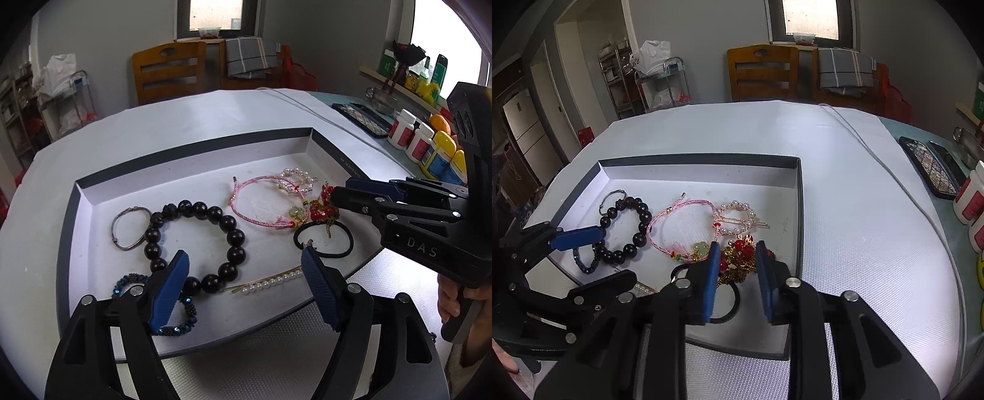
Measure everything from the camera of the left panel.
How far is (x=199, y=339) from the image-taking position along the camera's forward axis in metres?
0.103

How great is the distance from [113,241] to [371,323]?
0.630ft

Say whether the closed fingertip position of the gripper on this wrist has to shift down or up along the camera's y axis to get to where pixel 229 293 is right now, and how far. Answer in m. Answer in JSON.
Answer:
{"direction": "down", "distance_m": 0.031}

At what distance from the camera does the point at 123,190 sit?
0.573ft

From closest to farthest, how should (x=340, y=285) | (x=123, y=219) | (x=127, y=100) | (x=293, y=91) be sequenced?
1. (x=340, y=285)
2. (x=123, y=219)
3. (x=293, y=91)
4. (x=127, y=100)

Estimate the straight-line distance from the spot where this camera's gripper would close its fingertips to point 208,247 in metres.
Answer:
0.038

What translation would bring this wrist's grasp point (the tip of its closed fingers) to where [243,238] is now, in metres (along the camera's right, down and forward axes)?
(-0.002, -0.007, 0.016)

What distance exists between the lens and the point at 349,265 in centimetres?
14.7

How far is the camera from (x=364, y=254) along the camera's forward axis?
0.503 feet

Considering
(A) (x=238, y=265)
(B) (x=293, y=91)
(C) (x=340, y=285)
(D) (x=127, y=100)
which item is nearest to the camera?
(C) (x=340, y=285)

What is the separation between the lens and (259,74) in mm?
884

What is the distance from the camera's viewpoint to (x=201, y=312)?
0.117 m

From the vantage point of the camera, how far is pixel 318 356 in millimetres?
98

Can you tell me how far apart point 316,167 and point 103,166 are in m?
0.298

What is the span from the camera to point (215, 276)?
4.89 inches

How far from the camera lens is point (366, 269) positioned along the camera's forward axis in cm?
14.5

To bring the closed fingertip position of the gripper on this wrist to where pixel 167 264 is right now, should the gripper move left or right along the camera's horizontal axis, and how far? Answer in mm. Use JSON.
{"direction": "left", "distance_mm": 59}

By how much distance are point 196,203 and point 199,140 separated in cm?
13.7

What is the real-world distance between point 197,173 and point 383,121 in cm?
55.2

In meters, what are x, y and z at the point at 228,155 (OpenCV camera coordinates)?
(-0.020, -0.053, 0.207)

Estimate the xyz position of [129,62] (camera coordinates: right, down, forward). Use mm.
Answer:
(-647, -782, 679)

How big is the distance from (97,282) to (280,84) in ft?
3.897

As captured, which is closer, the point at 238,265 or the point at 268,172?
the point at 238,265

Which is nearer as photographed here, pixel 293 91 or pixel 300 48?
pixel 293 91

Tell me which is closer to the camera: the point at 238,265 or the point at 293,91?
the point at 238,265

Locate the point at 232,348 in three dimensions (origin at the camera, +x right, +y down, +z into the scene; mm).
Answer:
(-9, 100, 103)

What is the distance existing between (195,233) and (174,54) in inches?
41.41
